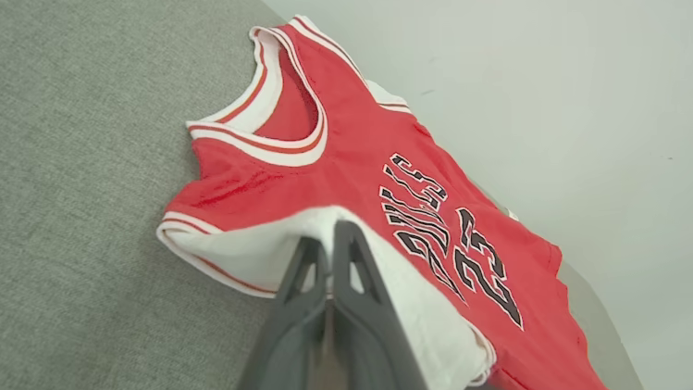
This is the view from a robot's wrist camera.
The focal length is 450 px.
Weighing the point at column 55, row 61 against the point at column 582, row 173 for camera distance, the nearer is the point at column 55, row 61.
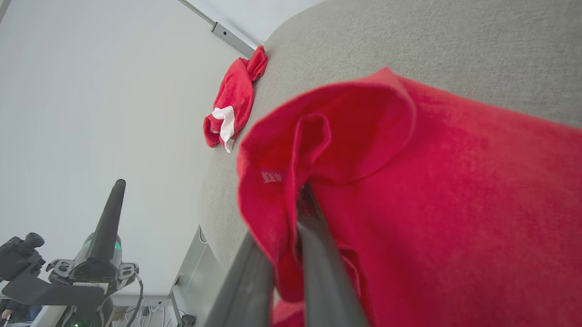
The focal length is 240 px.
Weighing the point at column 423, row 63 against the point at column 236, row 94 for camera distance, the nearer is the point at column 423, row 63.
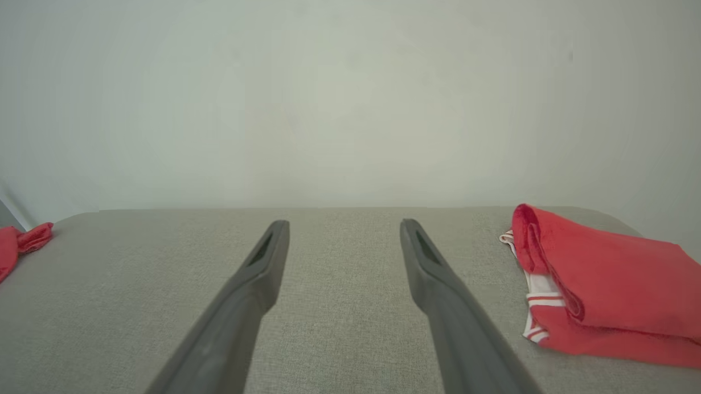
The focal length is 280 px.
Weighing the point at column 86, row 135 against the point at column 261, row 366 for camera distance, the nearer is the point at column 261, row 366.
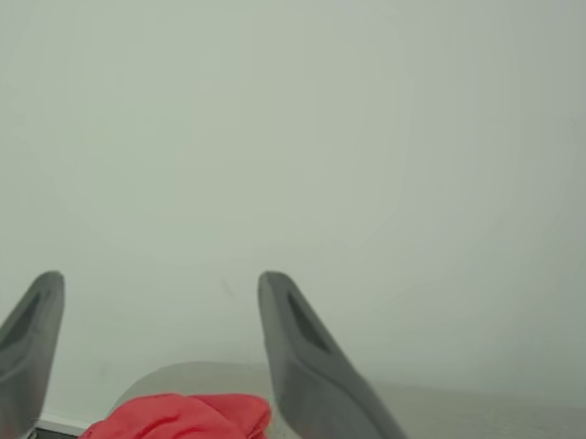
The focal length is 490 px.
Weighing the point at column 418, row 97 against the point at column 301, row 386 for camera distance, the nearer is the point at column 301, row 386.
